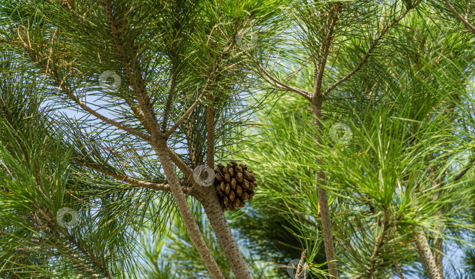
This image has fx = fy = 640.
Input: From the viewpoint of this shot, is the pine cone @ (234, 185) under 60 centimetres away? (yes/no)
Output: No
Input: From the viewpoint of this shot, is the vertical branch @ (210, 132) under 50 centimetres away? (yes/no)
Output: No
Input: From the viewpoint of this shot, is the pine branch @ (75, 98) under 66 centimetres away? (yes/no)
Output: No
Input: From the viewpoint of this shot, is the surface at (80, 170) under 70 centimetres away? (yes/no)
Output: No
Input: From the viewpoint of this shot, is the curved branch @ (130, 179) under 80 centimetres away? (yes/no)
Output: No
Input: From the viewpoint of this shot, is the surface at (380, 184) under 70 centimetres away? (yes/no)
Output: No
